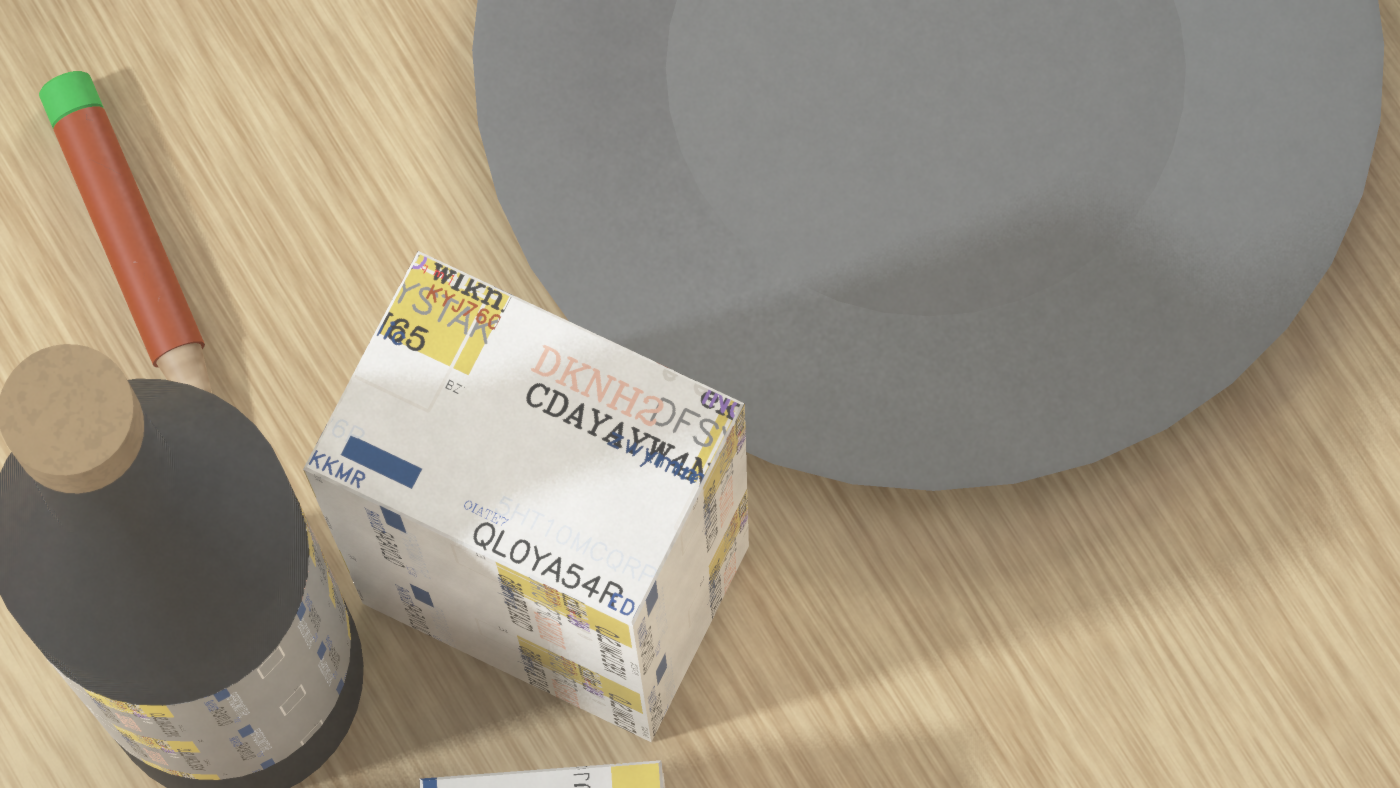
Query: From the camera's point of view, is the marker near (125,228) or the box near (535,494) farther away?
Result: the marker
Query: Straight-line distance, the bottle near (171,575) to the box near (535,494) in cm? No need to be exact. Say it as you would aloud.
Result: eleven centimetres
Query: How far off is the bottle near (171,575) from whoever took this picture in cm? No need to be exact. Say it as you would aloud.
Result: one hundred three centimetres
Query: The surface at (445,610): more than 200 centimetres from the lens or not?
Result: nope
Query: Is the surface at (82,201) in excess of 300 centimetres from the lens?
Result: nope
